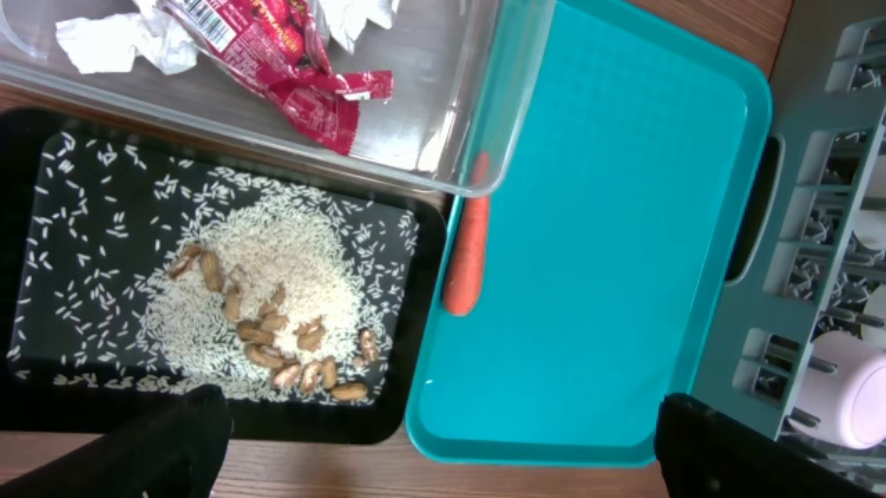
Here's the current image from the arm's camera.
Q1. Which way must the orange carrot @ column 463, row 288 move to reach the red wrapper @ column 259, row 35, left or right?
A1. left

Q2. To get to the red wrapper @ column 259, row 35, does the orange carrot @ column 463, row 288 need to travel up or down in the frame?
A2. up

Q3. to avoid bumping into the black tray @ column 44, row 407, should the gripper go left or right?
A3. right

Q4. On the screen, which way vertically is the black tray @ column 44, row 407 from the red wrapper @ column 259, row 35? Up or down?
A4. down

